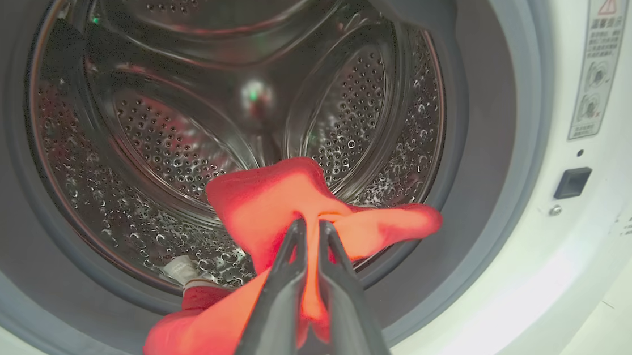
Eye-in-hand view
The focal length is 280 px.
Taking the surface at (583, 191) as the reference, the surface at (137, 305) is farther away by 4.7 cm.
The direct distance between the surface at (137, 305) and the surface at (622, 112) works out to 33.0 cm.
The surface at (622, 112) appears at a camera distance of 13.7 cm.
